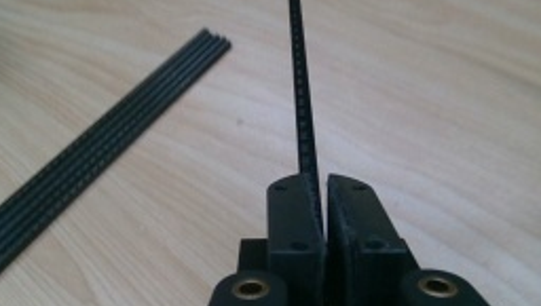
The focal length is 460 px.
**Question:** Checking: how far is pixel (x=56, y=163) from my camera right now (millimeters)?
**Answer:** Depth: 244mm.

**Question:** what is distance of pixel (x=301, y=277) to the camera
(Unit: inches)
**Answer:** 2.9in from the camera.

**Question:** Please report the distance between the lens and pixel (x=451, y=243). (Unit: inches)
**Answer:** It's about 7.6in away.

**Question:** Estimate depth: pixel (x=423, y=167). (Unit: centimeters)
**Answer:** It's 21.5cm away.

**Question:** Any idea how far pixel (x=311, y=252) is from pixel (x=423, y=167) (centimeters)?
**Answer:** It's about 15.7cm.

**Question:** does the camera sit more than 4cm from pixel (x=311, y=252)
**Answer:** yes

